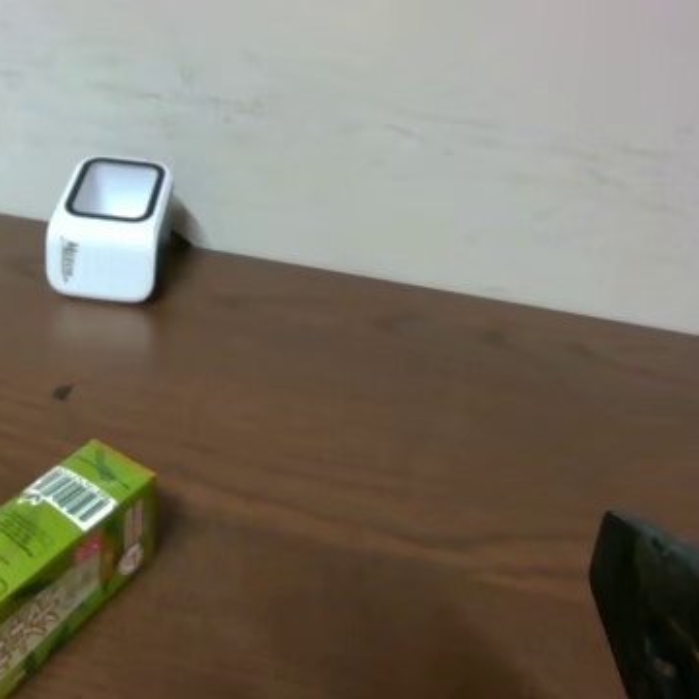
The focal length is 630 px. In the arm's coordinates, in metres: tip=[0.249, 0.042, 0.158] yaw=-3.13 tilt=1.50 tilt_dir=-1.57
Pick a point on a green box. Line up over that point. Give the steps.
Green box: at (55, 552)
Where the gripper would land: below the picture
Error right in the picture ~ -0.065 m
Error up in the picture ~ 0.093 m
Picture right, in the arm's axes = (cos(yaw), sin(yaw)) = (cos(-3.13), sin(-3.13)) = (-1.000, -0.012)
Picture up, in the arm's axes = (-sin(yaw), cos(yaw)) = (0.012, -1.000)
Move = error right * picture right + error up * picture up = -0.065 * (-1.000, -0.012) + 0.093 * (0.012, -1.000) = (0.066, -0.092) m
Goal = tip + move = (0.249, 0.042) + (0.066, -0.092) = (0.315, -0.050) m
Length of the move = sqrt(0.066**2 + (-0.092)**2) = 0.113 m
Lined up before moving (within 0.02 m)? 0.113 >= 0.02, so no
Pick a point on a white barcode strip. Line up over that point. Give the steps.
White barcode strip: at (63, 488)
Where the gripper would land: below the picture
Error right in the picture ~ -0.071 m
Error up in the picture ~ 0.125 m
Picture right, in the arm's axes = (cos(yaw), sin(yaw)) = (cos(-3.13), sin(-3.13)) = (-1.000, -0.012)
Picture up, in the arm's axes = (-sin(yaw), cos(yaw)) = (0.012, -1.000)
Move = error right * picture right + error up * picture up = -0.071 * (-1.000, -0.012) + 0.125 * (0.012, -1.000) = (0.072, -0.124) m
Goal = tip + move = (0.249, 0.042) + (0.072, -0.124) = (0.321, -0.082) m
Length of the move = sqrt(0.072**2 + (-0.124)**2) = 0.143 m
Lined up before moving (within 0.02 m)? 0.143 >= 0.02, so no
